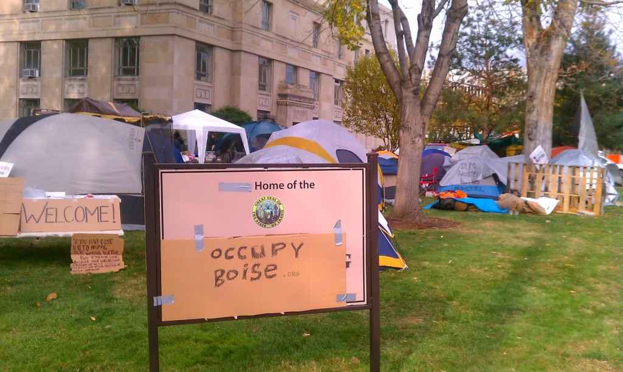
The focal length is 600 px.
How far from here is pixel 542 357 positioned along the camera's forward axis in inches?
185

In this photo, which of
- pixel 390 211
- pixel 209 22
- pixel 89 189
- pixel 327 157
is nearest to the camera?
pixel 89 189

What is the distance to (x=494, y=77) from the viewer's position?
26.7 m

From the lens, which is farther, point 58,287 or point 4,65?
point 4,65

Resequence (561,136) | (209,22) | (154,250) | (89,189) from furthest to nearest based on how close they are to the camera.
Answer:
1. (209,22)
2. (561,136)
3. (89,189)
4. (154,250)

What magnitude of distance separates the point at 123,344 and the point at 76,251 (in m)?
2.86

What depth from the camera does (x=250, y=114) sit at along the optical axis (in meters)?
35.6

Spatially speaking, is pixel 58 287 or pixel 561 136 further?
pixel 561 136

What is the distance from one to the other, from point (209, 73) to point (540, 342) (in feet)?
101

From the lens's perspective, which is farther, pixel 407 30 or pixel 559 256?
pixel 407 30

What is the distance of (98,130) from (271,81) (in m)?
29.4

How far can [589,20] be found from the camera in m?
13.8

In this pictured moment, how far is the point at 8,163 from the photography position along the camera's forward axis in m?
8.55

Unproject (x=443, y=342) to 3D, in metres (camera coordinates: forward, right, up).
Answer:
(5.04, 1.11, -1.32)

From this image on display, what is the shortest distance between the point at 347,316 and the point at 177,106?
27.5 metres

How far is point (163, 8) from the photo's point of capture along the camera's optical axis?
30703 mm

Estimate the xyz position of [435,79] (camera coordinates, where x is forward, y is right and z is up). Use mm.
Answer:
(12000, 2490, 2148)

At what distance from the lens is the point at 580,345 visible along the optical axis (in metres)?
5.00

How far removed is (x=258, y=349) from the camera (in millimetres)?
4828

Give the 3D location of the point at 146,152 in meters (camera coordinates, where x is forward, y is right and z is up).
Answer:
(3.46, -0.96, 0.19)

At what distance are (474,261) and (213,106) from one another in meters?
27.3

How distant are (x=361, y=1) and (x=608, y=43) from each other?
11.4 m

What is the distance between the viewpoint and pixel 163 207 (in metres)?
3.49
